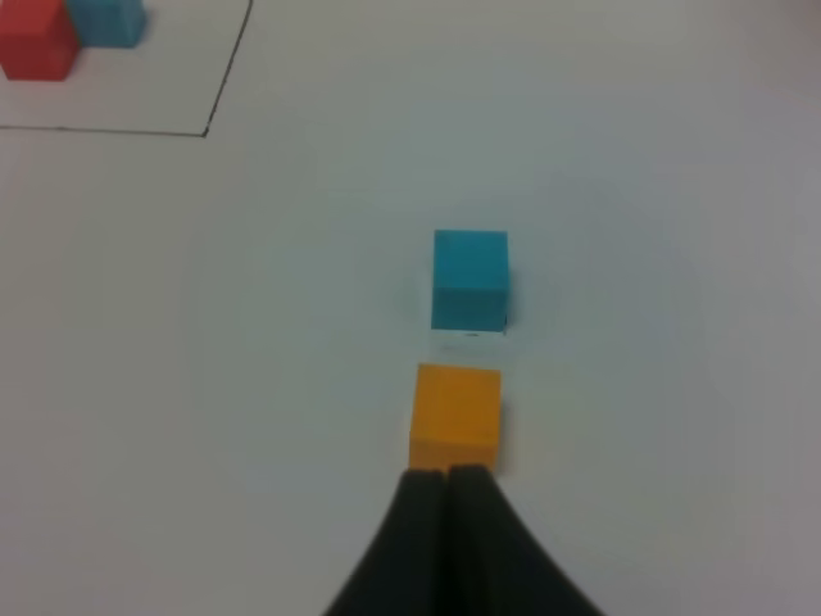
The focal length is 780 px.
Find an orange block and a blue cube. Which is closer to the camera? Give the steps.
Orange block: at (457, 404), depth ≈ 36.3 cm
Blue cube: at (471, 272), depth ≈ 41.0 cm
Depths: 36.3 < 41.0
Closer to the camera: orange block
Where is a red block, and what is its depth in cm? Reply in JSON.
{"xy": [39, 37], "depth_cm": 51.2}
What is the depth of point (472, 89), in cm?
56.2
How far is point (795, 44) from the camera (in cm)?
61.1
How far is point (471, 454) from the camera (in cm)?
35.9
